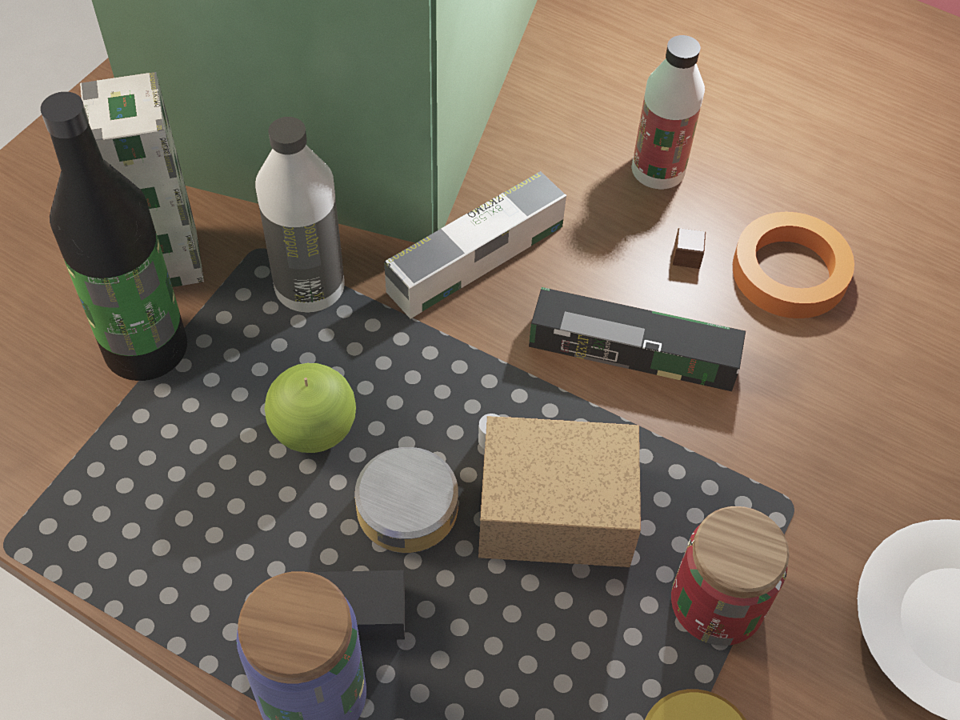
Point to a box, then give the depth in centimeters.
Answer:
[147,162], 104.4 centimeters

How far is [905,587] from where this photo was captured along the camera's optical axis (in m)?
1.024

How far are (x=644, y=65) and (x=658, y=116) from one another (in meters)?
0.200

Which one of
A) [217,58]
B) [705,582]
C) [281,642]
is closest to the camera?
[281,642]

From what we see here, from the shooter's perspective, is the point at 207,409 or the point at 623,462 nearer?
the point at 623,462

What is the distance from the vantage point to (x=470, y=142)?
1249 millimetres

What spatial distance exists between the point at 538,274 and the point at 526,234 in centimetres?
4.0

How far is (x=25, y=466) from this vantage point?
1.073 meters

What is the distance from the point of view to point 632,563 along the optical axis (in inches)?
40.74

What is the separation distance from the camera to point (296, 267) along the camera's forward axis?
111.3 centimetres

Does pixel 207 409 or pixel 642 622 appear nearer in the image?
pixel 642 622

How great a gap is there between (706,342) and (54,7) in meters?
1.922

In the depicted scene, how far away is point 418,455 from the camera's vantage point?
104.7cm

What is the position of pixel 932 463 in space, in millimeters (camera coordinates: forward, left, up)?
(1095, -395, -90)

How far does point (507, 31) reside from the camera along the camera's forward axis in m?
1.294

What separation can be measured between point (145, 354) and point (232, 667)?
28.7 cm

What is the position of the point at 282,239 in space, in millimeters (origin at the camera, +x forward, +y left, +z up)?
(1084, 170, 104)

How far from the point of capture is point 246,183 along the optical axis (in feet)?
4.010
